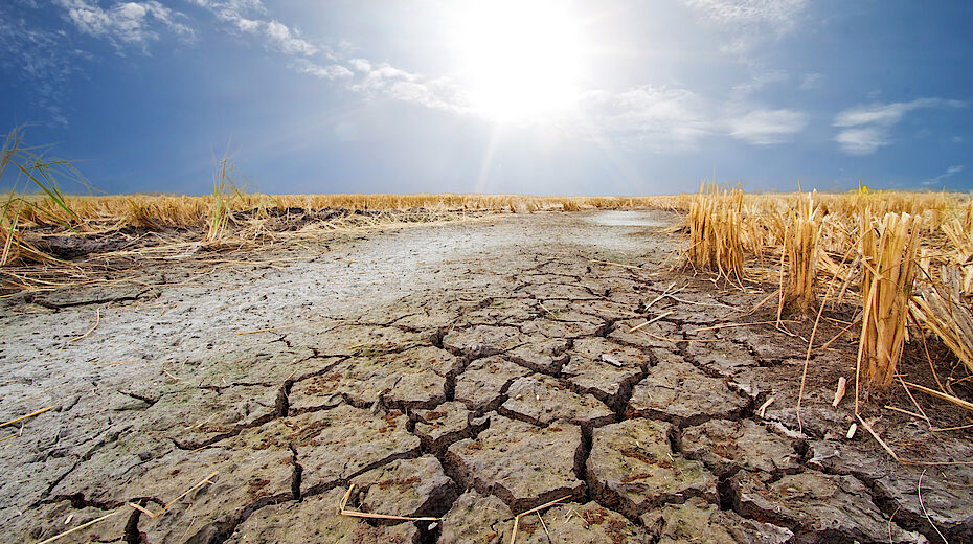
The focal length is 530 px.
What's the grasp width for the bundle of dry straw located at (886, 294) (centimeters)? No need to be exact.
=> 8 cm.
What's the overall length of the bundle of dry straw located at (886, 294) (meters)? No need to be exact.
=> 0.29 m.
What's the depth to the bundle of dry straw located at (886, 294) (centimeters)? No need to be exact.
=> 89 cm.
